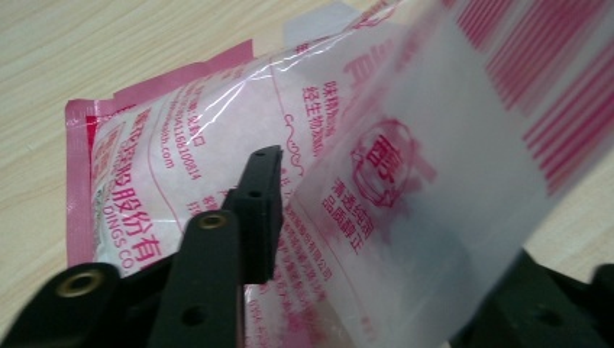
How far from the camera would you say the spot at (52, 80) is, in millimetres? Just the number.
187
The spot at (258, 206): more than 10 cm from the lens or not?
no
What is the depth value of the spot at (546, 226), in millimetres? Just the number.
120
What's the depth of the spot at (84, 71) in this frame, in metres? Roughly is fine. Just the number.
0.19
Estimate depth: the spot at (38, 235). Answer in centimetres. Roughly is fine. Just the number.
15
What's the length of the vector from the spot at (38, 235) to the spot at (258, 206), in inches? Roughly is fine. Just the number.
6
